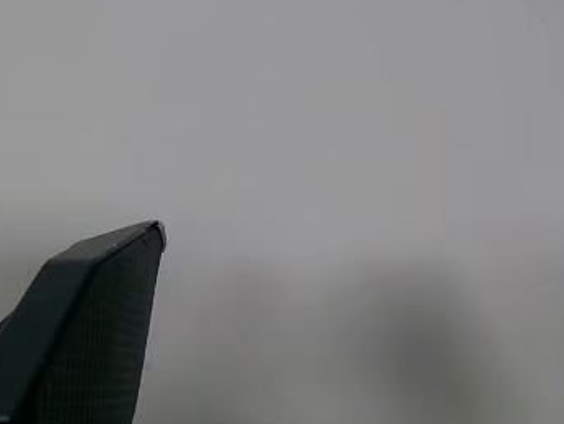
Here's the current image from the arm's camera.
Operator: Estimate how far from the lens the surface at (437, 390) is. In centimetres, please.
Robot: 12.4
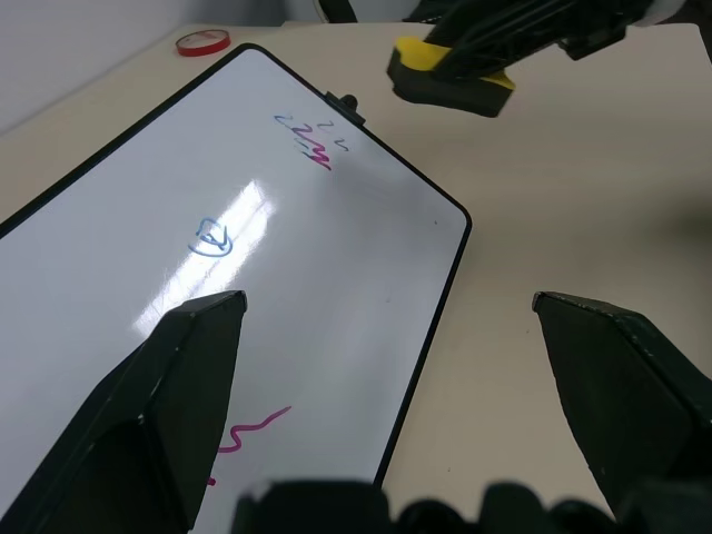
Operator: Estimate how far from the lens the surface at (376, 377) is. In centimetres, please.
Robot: 23.1
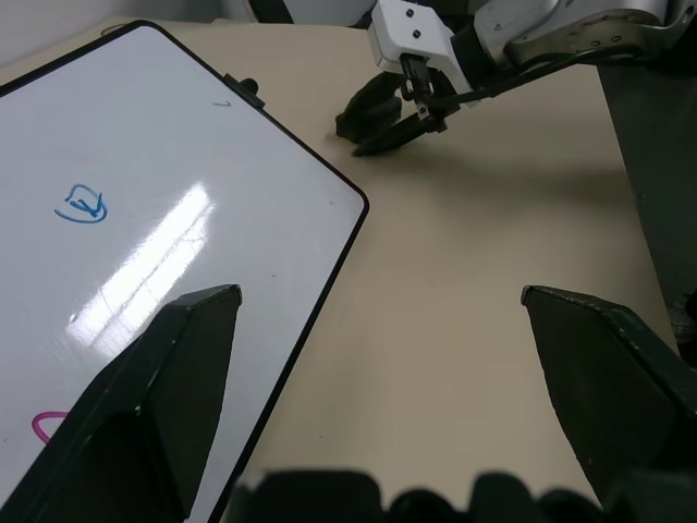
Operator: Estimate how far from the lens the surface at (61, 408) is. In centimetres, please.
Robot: 17.0
